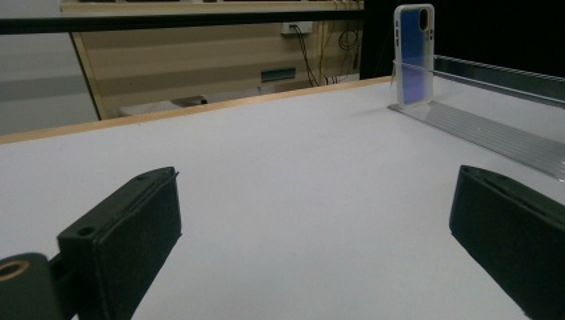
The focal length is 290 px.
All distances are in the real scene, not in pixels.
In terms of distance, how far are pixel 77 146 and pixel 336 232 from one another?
12.74 inches

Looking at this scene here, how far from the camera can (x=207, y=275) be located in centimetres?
18.7

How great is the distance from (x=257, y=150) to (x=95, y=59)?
4.030 feet

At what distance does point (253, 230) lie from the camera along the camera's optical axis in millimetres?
223

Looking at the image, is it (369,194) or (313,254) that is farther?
(369,194)

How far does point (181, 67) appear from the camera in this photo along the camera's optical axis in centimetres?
138.1

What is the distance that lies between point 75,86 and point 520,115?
145.8 centimetres

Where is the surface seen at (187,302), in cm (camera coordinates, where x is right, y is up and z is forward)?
(-5.7, -8.5, 17.1)

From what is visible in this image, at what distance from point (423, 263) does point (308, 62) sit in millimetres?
1608

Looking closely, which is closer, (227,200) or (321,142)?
(227,200)

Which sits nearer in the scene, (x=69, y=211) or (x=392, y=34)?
(x=69, y=211)

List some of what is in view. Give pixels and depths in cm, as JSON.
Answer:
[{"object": "case", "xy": [412, 56], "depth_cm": 43.7}]

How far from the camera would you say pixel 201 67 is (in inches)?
56.03

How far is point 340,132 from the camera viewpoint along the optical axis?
379mm

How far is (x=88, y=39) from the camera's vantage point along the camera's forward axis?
3.822 ft

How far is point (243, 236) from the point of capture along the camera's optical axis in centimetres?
21.8

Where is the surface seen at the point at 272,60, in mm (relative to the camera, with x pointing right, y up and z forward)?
(-60, 540, 1571)

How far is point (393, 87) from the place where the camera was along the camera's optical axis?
44.0 centimetres
